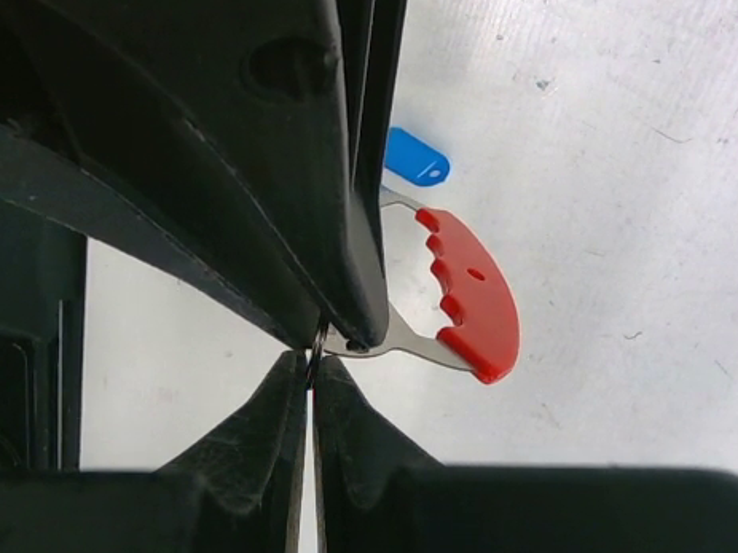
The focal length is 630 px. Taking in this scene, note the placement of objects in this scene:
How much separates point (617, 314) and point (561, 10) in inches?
6.59

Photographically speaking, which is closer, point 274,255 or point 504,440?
point 274,255

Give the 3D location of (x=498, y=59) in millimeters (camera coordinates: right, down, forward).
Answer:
(62, -104, 308)

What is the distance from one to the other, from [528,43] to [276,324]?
24.1 cm

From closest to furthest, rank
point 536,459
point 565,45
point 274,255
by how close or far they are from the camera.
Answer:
point 274,255 → point 565,45 → point 536,459

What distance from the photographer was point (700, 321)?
364 mm

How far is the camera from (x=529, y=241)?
34.7 cm

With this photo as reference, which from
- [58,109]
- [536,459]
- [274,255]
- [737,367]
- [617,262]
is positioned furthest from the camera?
[536,459]

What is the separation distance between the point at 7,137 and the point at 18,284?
360mm

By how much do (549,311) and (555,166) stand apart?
3.33 inches

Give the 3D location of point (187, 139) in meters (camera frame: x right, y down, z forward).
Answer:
(-0.026, -0.019, 0.088)

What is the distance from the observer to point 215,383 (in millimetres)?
398

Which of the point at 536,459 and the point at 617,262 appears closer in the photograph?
the point at 617,262

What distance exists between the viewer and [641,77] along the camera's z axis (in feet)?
1.015

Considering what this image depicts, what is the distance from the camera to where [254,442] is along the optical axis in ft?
0.290

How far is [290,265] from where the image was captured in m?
0.099

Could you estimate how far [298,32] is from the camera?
0.054 m

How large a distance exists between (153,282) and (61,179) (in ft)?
1.020

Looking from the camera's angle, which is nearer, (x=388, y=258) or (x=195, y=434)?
(x=388, y=258)

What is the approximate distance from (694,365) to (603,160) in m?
0.141

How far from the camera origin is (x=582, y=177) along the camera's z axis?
33.1 centimetres

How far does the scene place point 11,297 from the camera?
0.377 metres

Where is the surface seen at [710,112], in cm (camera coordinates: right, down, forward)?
(16.4, -7.9, 31.5)
